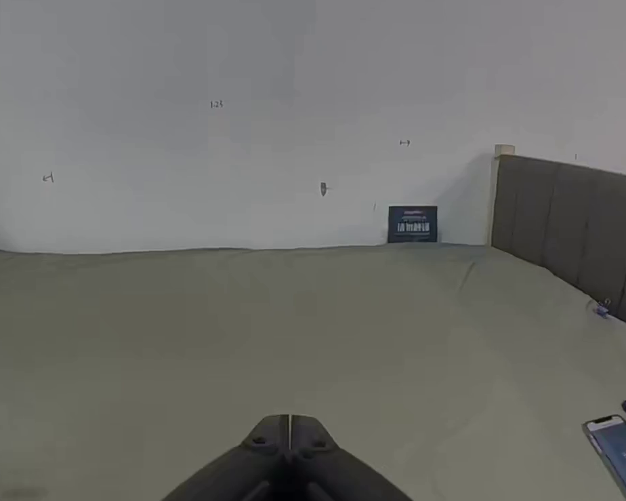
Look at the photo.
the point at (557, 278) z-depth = 0.816 meters
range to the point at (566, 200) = 0.813 meters
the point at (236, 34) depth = 1.068 meters
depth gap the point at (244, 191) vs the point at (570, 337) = 0.618 meters
